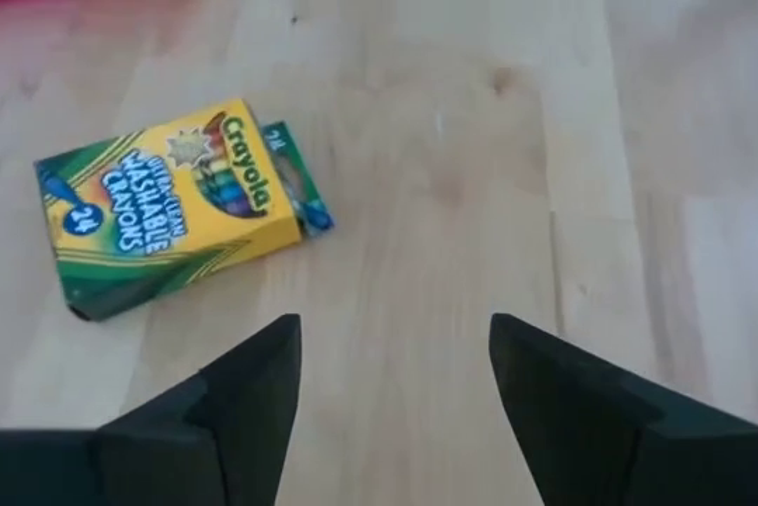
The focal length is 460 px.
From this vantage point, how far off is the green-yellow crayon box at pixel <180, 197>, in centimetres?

19.8

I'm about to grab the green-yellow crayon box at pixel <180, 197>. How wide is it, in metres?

0.074

